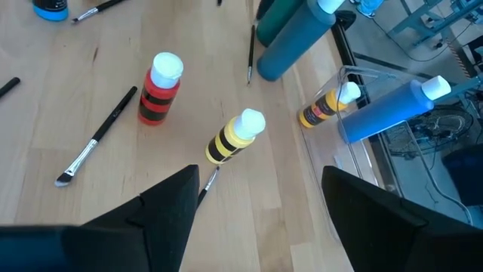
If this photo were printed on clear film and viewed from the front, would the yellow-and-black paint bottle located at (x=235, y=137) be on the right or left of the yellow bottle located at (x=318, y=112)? left
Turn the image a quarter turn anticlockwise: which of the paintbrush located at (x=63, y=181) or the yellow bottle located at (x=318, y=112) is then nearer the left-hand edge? the yellow bottle
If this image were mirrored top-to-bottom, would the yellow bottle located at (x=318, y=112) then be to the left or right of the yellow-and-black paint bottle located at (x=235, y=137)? right
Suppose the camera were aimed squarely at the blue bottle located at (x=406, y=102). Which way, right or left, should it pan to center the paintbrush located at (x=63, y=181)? left
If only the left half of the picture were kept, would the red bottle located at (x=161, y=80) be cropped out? no
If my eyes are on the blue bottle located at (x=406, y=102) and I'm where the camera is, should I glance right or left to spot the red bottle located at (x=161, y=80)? left
